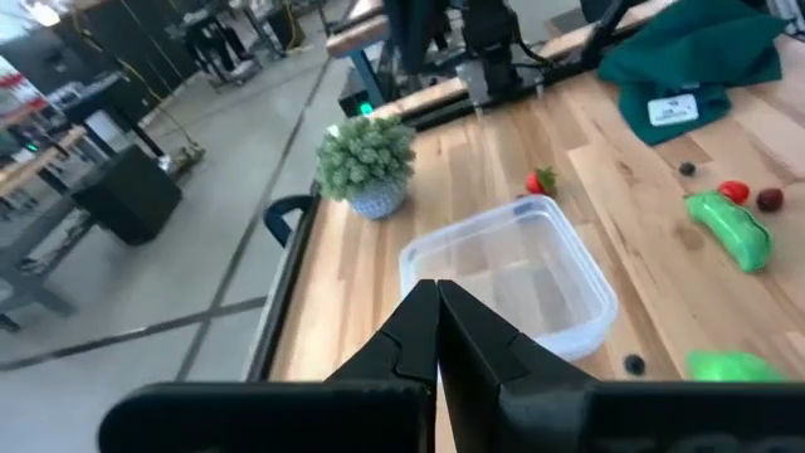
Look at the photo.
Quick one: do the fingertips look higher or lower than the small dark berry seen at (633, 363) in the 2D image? higher
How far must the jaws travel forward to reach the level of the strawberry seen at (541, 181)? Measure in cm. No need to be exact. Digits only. 38
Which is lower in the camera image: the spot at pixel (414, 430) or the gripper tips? the spot at pixel (414, 430)
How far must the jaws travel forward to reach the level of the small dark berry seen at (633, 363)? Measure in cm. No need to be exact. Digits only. 17
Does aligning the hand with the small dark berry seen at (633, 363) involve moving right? yes
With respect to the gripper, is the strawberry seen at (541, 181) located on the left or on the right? right
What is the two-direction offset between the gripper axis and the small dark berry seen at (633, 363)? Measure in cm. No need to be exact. right: 17; down: 15
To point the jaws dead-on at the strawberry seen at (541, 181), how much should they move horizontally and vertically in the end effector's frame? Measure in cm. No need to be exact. right: 15; down: 6
